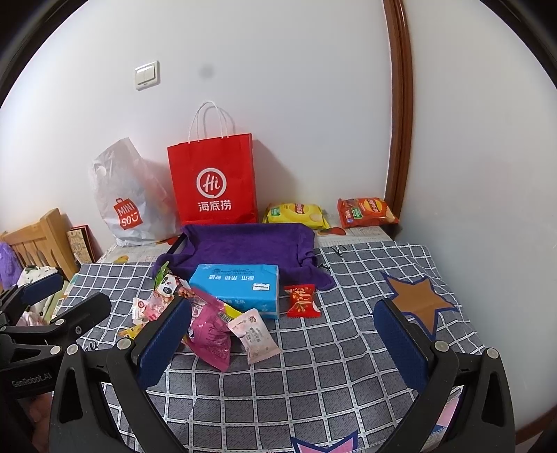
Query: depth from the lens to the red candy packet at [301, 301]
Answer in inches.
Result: around 13.9in
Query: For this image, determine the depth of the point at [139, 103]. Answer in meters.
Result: around 0.470m
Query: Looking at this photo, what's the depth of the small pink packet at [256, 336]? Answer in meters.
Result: around 0.277m
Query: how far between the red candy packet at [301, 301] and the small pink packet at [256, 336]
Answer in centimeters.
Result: around 10.8cm
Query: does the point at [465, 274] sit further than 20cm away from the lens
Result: yes
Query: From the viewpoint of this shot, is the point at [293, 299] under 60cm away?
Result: yes
